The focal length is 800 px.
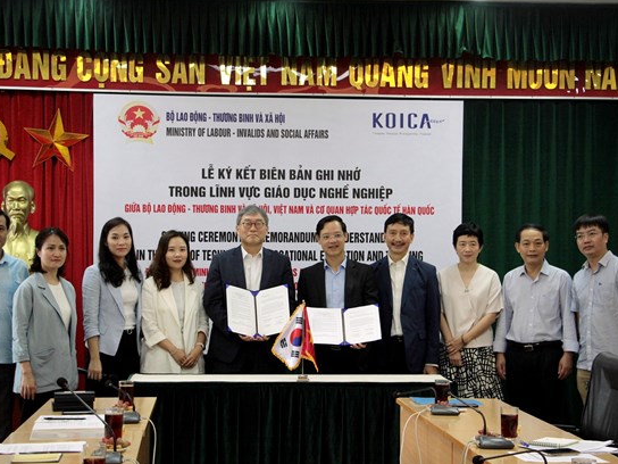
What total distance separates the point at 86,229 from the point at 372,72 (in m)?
2.39

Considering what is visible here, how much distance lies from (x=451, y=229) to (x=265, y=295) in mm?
1892

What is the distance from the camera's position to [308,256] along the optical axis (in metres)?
5.86

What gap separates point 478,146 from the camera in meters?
6.10

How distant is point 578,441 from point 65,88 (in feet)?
14.2

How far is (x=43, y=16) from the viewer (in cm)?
557

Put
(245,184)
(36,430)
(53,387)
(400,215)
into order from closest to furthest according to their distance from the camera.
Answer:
1. (36,430)
2. (53,387)
3. (400,215)
4. (245,184)

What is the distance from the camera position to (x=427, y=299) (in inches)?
192

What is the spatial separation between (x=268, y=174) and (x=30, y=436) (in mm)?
3252

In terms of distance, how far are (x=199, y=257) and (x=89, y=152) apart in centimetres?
110

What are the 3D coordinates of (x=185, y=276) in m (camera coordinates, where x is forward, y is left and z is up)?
(4.83, 0.74, -0.27)

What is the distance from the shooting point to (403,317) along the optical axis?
15.8ft

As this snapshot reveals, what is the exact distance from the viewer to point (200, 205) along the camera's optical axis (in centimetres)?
581

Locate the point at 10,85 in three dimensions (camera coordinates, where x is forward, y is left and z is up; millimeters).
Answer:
(5698, 2127, 1041)

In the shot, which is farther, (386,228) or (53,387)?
(386,228)

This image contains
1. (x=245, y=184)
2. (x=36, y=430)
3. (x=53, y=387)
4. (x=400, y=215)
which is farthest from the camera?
(x=245, y=184)

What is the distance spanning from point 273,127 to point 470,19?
1.63 meters

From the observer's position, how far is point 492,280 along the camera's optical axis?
16.4 ft

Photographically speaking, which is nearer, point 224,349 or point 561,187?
point 224,349

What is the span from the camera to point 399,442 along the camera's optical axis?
418 cm

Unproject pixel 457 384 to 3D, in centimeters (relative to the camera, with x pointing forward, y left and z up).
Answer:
(484, -89, -92)

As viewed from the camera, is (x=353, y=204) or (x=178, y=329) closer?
(x=178, y=329)

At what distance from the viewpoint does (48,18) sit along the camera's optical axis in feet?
18.2
